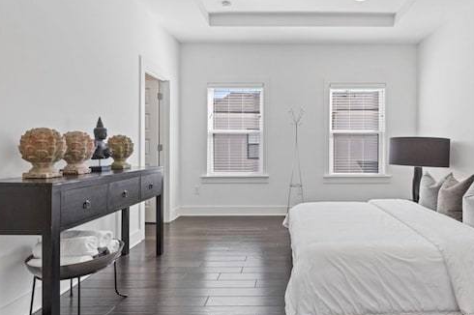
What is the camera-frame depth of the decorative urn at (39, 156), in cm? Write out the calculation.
Edges: (42, 127), (42, 179)
Real size across the line of sight ≈ 29.4 cm
Size in the image = 179 - 127 = 52 px
Focal length ≈ 360 px
Distance from the camera = focal length × real size / size in the image = 360 × 29.4 / 52 = 203.5 cm
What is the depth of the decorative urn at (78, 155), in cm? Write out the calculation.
Edges: (77, 130), (77, 175)
Real size across the line of sight ≈ 29.3 cm
Size in the image = 175 - 130 = 45 px
Distance from the camera = focal length × real size / size in the image = 360 × 29.3 / 45 = 234.4 cm
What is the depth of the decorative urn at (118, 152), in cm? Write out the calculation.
Edges: (120, 134), (120, 169)
Real size across the line of sight ≈ 29.8 cm
Size in the image = 169 - 134 = 35 px
Distance from the camera = focal length × real size / size in the image = 360 × 29.8 / 35 = 306.5 cm
